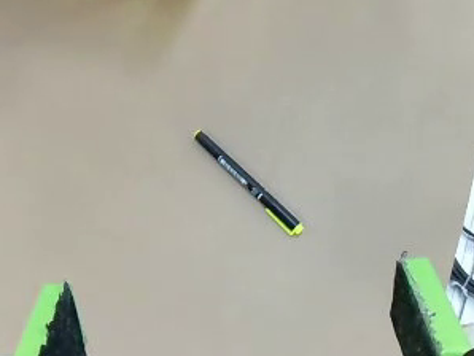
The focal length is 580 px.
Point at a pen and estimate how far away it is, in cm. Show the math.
Position in the image: (248, 181)
Opposite edges: (197, 131), (299, 234)
Apparent size = sqrt((299 - 197)^2 + (234 - 131)^2) = 145 px
Actual size: about 13.3 cm
Distance = focal length * actual size / apparent size = 580 * 13.3 / 145 = 53.2 cm
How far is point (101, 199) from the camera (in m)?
0.523
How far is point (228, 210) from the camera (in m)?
0.509
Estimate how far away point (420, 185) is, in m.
0.504
